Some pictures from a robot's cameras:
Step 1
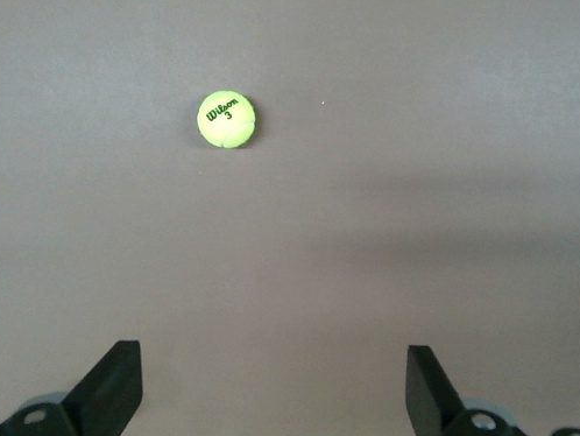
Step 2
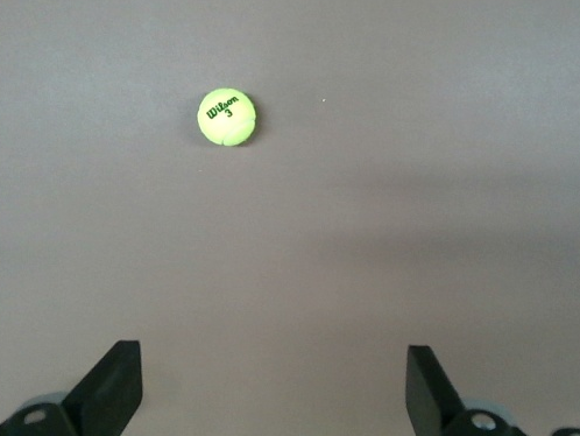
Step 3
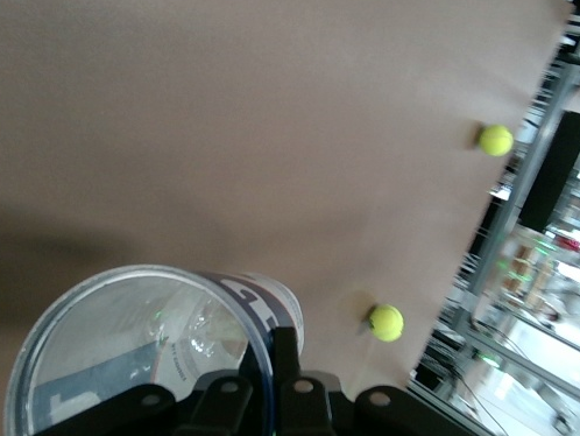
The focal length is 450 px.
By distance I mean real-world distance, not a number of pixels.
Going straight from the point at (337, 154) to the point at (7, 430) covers 435 millimetres.
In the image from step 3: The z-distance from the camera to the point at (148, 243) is 371 millimetres.
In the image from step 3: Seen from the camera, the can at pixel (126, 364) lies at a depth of 204 millimetres.
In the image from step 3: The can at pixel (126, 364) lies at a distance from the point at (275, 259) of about 332 millimetres.
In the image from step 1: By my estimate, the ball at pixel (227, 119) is 522 millimetres from the camera.
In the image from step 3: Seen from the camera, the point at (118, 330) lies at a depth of 200 millimetres.
